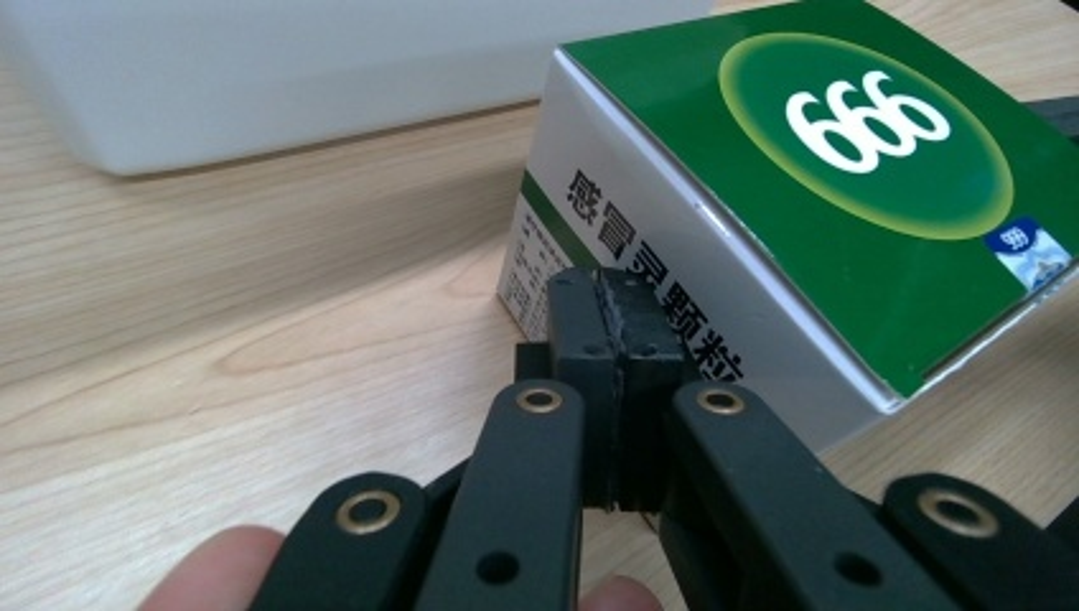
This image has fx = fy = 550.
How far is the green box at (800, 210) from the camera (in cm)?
8.5
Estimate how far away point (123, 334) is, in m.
0.13
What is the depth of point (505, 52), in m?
0.17
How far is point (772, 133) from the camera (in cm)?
9.2
